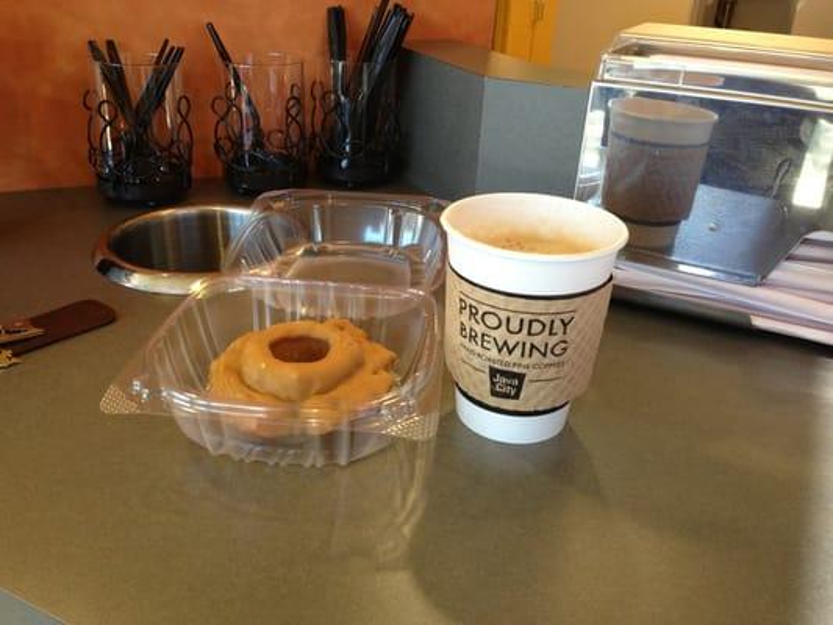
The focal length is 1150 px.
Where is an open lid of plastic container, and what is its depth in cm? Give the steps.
Location: (343, 238)
Edge pixels: (236, 236), (444, 241)
Size in pixels = √((444 - 236)² + (241 - 236)²) = 208 px
Actual size ≈ 14.4 cm
Distance = focal length · actual size / size in pixels = 1150 · 14.4 / 208 = 79.6 cm
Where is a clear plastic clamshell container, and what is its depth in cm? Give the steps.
Location: (286, 424)
Edge pixels: (117, 377), (439, 367)
Size in pixels = √((439 - 117)² + (377 - 367)²) = 322 px
Actual size ≈ 15.9 cm
Distance = focal length · actual size / size in pixels = 1150 · 15.9 / 322 = 56.8 cm
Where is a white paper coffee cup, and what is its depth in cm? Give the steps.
Location: (525, 310)
Edge pixels: (507, 441), (538, 194)
Size in pixels = √((538 - 507)² + (441 - 194)²) = 249 px
Actual size ≈ 12.1 cm
Distance = focal length · actual size / size in pixels = 1150 · 12.1 / 249 = 55.9 cm
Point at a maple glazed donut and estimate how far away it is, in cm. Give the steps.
Location: (302, 371)
Edge pixels: (210, 377), (394, 361)
Size in pixels = √((394 - 210)² + (377 - 361)²) = 185 px
Actual size ≈ 9.3 cm
Distance = focal length · actual size / size in pixels = 1150 · 9.3 / 185 = 57.8 cm
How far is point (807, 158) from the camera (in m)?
0.652
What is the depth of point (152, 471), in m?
0.564
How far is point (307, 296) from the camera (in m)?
0.642
